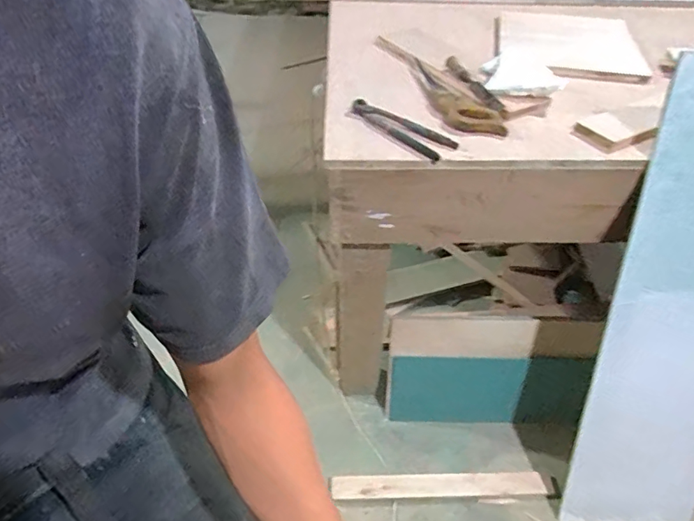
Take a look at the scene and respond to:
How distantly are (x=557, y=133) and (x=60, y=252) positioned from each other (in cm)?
93.4

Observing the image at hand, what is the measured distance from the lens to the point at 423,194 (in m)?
0.921

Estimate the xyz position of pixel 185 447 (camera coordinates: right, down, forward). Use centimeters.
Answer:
(-17.9, 20.7, 53.3)

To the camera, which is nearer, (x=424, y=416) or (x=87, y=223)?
(x=87, y=223)

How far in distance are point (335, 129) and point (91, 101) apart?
0.786 m

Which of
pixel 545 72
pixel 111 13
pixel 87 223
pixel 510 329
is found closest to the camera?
pixel 111 13

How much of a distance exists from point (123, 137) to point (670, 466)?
4.569 feet

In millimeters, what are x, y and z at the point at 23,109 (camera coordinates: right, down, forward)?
(-119, -55, 177)

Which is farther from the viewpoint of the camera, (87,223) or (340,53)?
(340,53)

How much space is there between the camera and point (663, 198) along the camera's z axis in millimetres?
859

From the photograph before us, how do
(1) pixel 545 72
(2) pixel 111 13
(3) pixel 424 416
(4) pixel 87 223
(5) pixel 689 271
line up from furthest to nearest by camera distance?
(3) pixel 424 416, (1) pixel 545 72, (5) pixel 689 271, (4) pixel 87 223, (2) pixel 111 13

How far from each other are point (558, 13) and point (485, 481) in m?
1.247

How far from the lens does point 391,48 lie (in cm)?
132.3

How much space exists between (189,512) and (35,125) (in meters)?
0.484

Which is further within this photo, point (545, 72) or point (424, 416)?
point (424, 416)

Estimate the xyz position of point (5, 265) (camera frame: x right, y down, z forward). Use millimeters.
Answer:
(-148, 2, 208)

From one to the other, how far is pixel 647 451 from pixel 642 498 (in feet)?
0.405

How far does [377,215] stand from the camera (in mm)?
933

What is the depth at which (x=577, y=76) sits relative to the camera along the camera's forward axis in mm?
1086

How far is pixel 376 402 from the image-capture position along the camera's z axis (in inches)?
57.68

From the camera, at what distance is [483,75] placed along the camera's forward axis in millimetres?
1162

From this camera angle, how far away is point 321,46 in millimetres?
1421

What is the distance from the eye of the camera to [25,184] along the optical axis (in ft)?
0.635
